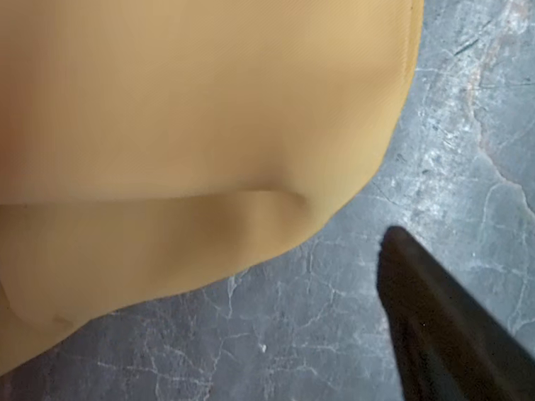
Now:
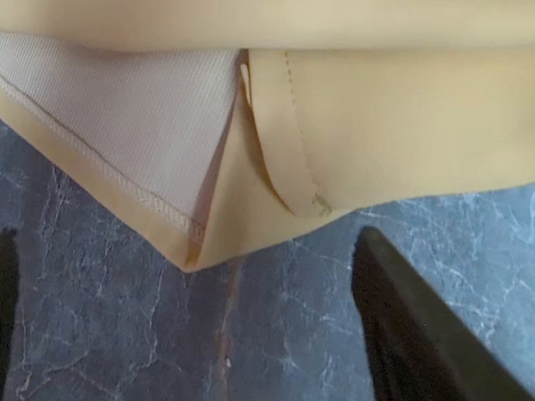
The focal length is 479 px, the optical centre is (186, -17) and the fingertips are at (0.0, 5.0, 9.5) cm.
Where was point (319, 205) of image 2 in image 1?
[60, 323]
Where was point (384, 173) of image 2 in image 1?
[97, 293]
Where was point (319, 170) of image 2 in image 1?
[52, 296]
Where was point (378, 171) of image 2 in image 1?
[93, 292]
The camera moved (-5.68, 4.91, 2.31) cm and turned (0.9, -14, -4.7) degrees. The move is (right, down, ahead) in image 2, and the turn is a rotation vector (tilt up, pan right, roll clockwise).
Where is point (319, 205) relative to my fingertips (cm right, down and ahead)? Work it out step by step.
Same point in image 1: (60, 323)
Lens distortion: small
Without the rotation = (60, 323) rotated by (-0.9, 14, 4.7) degrees = (152, 314)
Parallax in x = 152 - 319 = -167 px
Pixels from centre = 152 - 186 = -34 px
Depth = (focal length * move right - pixels from centre * move ahead) / parallax = (479 * (-5.68) - (-34) * 2.31) / (-167) = (-2720.72 - (-78.54)) / (-167) = -2642.18 / (-167) = 15.8 cm
Right of the camera ≈ 4.4 cm
Down from the camera ≈ 6.9 cm
From the fingertips = (right, down, depth) - fingertips = (4.4, 6.9, 15.8) - (0.0, 5.0, 9.5) = (4.4, 1.9, 6.3) cm
Would the fingertips close on that exact spot? no
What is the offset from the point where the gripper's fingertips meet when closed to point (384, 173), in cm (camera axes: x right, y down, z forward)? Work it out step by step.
Same point in image 1: (97, 293)
Lens distortion: small
Without the rotation = (97, 293) rotated by (-0.9, 14, 4.7) degrees = (190, 293)
Parallax in x = 190 - 384 = -194 px
Pixels from centre = 190 - 186 = 4 px
Depth = (focal length * move right - pixels from centre * move ahead) / parallax = (479 * (-5.68) - 4 * 2.31) / (-194) = (-2720.72 - 9.24) / (-194) = -2729.96 / (-194) = 14.1 cm
Right of the camera ≈ 5.8 cm
Down from the camera ≈ 5.2 cm
From the fingertips = (right, down, depth) - fingertips = (5.8, 5.2, 14.1) - (0.0, 5.0, 9.5) = (5.8, 0.2, 4.6) cm
Would the fingertips close on that exact spot? no
